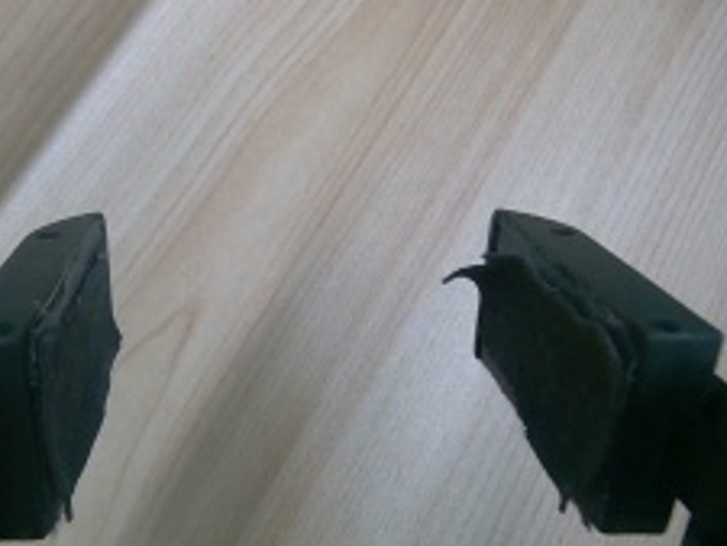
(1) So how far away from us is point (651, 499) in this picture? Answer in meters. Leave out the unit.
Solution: 0.083
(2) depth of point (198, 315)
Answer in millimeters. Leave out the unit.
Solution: 152
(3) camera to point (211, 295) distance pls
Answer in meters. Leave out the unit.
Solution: 0.153
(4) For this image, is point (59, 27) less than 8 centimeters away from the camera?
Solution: No.
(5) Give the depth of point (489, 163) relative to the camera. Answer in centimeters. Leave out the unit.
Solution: 17.8
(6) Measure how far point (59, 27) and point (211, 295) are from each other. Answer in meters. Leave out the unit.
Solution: 0.075
